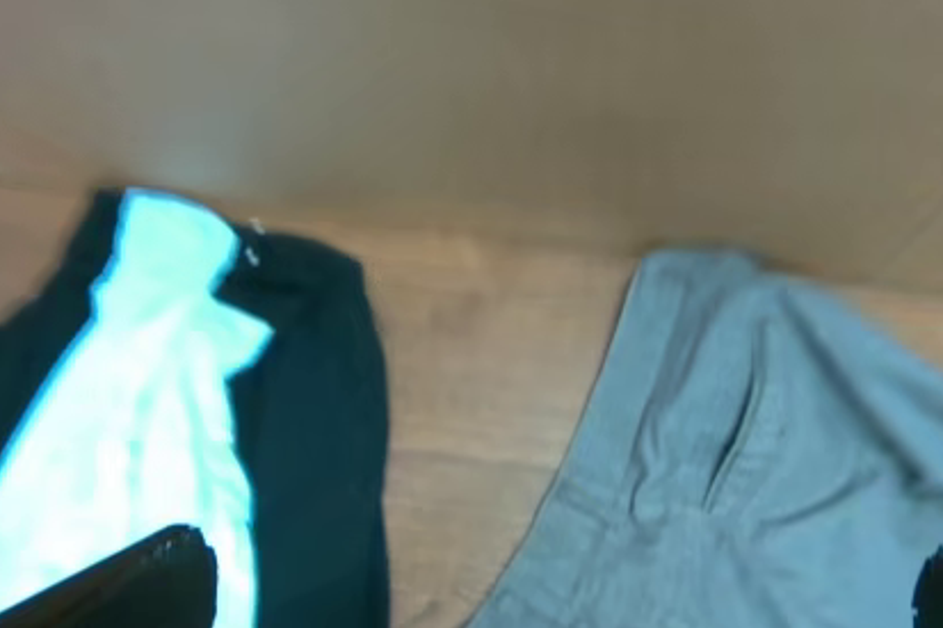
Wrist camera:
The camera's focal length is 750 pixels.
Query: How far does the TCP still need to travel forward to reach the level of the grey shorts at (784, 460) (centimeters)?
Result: Approx. 32.6 centimeters.
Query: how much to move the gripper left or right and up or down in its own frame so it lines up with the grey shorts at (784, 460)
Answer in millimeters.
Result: Shift 141 millimeters right and 235 millimeters down.
